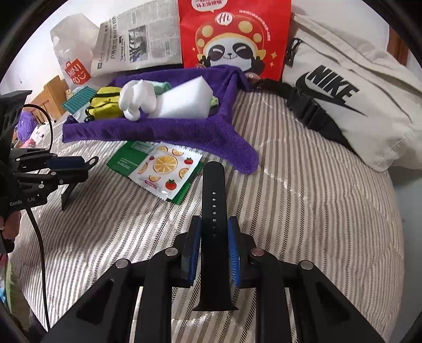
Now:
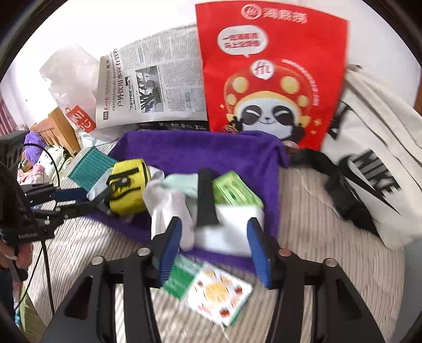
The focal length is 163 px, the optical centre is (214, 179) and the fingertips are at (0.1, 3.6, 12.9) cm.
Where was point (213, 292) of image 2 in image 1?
[162, 163]
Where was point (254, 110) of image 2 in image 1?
[218, 49]
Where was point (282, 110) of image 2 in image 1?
[241, 46]
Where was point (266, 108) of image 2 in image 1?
[228, 46]
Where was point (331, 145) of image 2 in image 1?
[288, 72]
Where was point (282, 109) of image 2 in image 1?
[241, 45]
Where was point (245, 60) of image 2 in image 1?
[211, 14]
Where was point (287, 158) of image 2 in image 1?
[247, 83]
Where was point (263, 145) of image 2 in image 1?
[225, 73]
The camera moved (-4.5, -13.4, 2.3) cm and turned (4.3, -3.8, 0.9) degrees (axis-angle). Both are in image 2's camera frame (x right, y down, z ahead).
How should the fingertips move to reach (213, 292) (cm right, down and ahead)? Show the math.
In image 1: (162, 163)
Lens distortion: too large to triangulate
Depth ≈ 15.6 cm
Right of the camera ≈ -0.1 cm
Down from the camera ≈ 13.1 cm
Offset = (right, down, depth) − fingertips = (-0.1, 13.1, 15.6) − (0.1, 3.6, 12.9) = (-0.2, 9.5, 2.7) cm
Would closing now pinch that exact spot? no
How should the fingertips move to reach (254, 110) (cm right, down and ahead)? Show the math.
In image 1: (218, 49)
Lens distortion: too large to triangulate
Depth ≈ 25.3 cm
Right of the camera ≈ 6.7 cm
Down from the camera ≈ -11.7 cm
Offset = (right, down, depth) − fingertips = (6.7, -11.7, 25.3) − (0.1, 3.6, 12.9) = (6.6, -15.3, 12.4) cm
Would closing now pinch that exact spot? no
